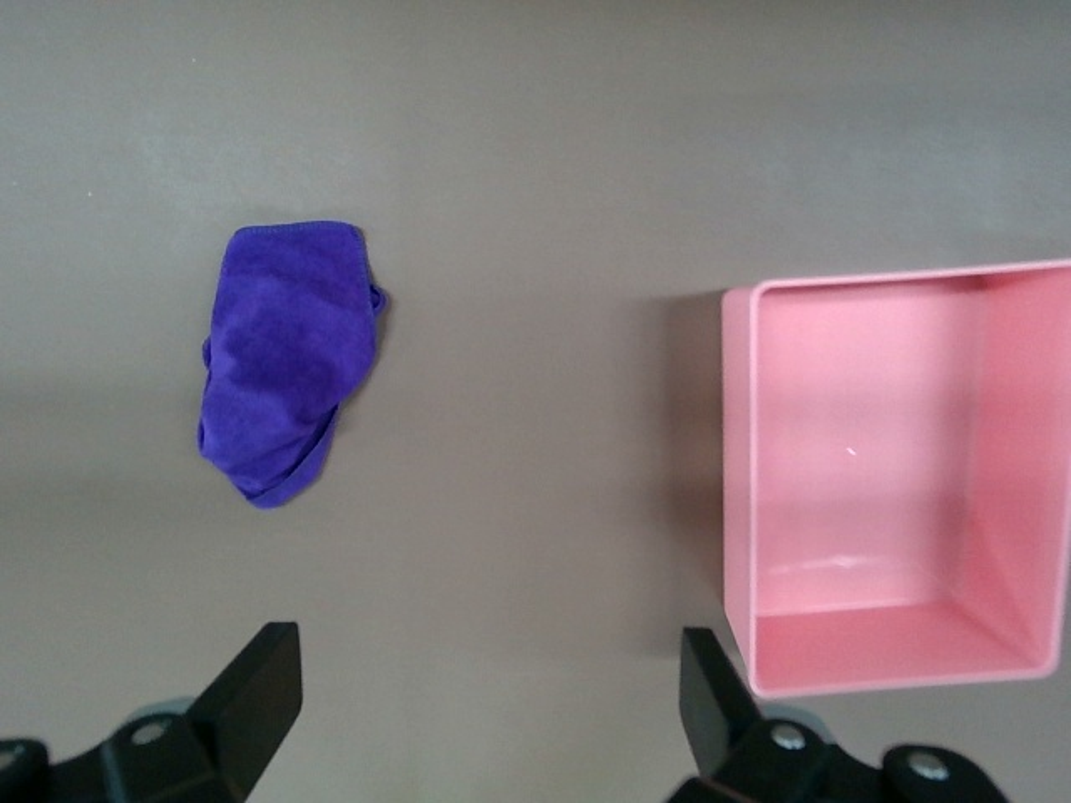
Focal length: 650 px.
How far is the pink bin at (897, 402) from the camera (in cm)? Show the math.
Actual size: about 32.9 cm
Edges: (896, 274), (899, 684)
Size in the image = sqrt((899 - 896)^2 + (684 - 274)^2) = 410 px
Distance = focal length * actual size / size in the image = 650 * 32.9 / 410 = 52.2 cm
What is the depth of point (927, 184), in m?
0.517
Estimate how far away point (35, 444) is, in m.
0.547
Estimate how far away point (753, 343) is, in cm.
44.9
